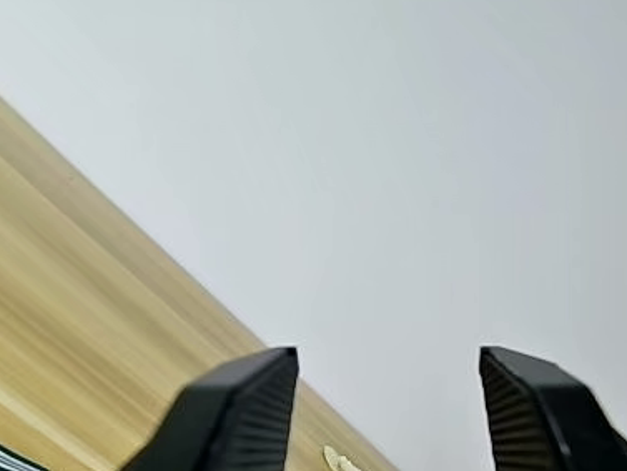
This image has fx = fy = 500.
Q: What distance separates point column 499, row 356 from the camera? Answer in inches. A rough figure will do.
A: approximately 3 in
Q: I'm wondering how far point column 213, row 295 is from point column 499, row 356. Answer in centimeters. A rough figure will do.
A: approximately 61 cm
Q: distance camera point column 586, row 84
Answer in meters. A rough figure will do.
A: approximately 0.69 m
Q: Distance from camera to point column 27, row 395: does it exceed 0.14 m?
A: yes
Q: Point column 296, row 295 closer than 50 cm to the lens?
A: no
